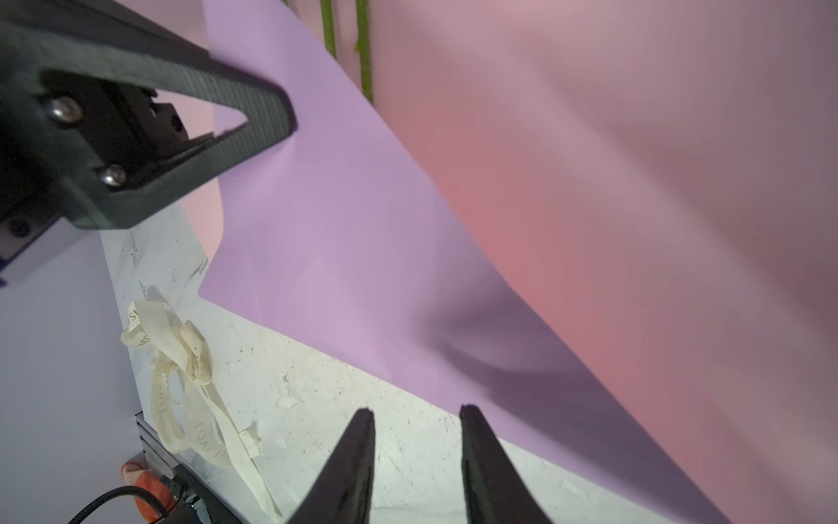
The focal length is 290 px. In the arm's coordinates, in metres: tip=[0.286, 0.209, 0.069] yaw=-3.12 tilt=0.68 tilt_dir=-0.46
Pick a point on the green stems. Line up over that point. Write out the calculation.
Green stems: at (362, 49)
Going straight down, the gripper lands at: (472, 356)
Error right in the picture: about -0.055 m
Error up in the picture: about 0.130 m
Picture right, in the arm's axes = (cos(yaw), sin(yaw)) = (cos(-3.12), sin(-3.12)) = (-1.000, -0.022)
Picture up, in the arm's axes = (-sin(yaw), cos(yaw)) = (0.022, -1.000)
Move = error right * picture right + error up * picture up = -0.055 * (-1.000, -0.022) + 0.130 * (0.022, -1.000) = (0.058, -0.129) m
Target = tip + move = (0.286, 0.209) + (0.058, -0.129) = (0.344, 0.080) m
Length of the move = sqrt(0.058^2 + (-0.129)^2) = 0.141 m
Lined up before moving (within 0.02 m)? 0.141 >= 0.02, so no
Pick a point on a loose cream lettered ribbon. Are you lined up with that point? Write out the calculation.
Loose cream lettered ribbon: at (181, 377)
Going straight down, the gripper lands at: (472, 356)
Error right in the picture: about -0.329 m
Error up in the picture: about -0.114 m
Picture right, in the arm's axes = (cos(yaw), sin(yaw)) = (cos(-3.12), sin(-3.12)) = (-1.000, -0.022)
Picture up, in the arm's axes = (-sin(yaw), cos(yaw)) = (0.022, -1.000)
Move = error right * picture right + error up * picture up = -0.329 * (-1.000, -0.022) + (-0.114) * (0.022, -1.000) = (0.326, 0.121) m
Target = tip + move = (0.286, 0.209) + (0.326, 0.121) = (0.612, 0.330) m
Length of the move = sqrt(0.326^2 + 0.121^2) = 0.348 m
Lined up (within 0.02 m)? 0.348 >= 0.02, so no
